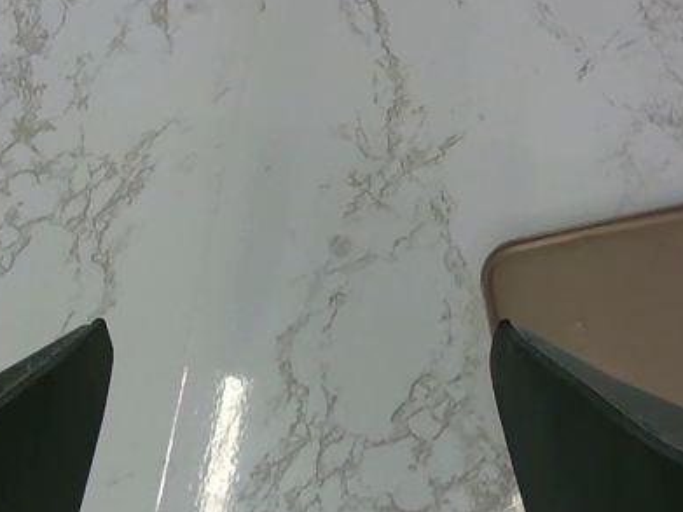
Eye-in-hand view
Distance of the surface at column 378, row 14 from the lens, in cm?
about 42.9cm

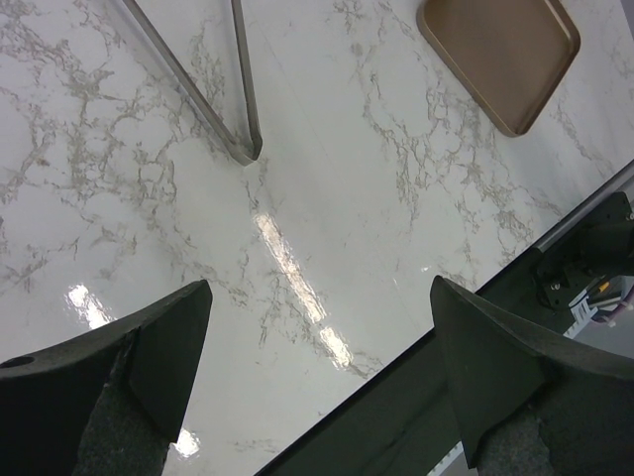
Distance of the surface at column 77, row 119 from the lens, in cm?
about 28.1cm

